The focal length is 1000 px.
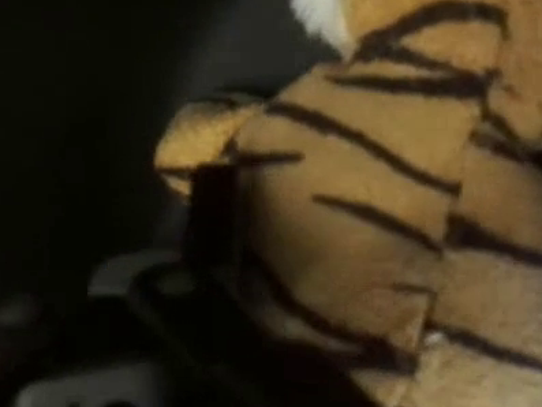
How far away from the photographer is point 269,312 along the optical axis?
14.8 cm

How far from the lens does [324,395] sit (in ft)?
0.315

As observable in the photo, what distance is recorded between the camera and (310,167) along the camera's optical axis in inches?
5.92

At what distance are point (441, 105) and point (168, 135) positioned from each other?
8.2 cm

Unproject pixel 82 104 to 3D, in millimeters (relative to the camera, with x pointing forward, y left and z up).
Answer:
(200, 38, 20)

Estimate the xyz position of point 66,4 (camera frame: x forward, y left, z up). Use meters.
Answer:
(0.182, 0.038, 0.037)

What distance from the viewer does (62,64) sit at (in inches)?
7.48

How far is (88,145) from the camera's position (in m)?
0.205

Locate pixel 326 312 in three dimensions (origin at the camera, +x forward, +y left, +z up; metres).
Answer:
(0.145, -0.008, -0.015)

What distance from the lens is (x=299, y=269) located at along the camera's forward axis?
0.147 m

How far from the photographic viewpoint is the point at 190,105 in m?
0.213

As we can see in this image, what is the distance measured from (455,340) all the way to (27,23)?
0.300 feet

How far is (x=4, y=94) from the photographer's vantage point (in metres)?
0.181

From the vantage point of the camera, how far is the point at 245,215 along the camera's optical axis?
15.4 cm

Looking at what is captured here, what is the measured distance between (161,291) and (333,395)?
0.032 metres
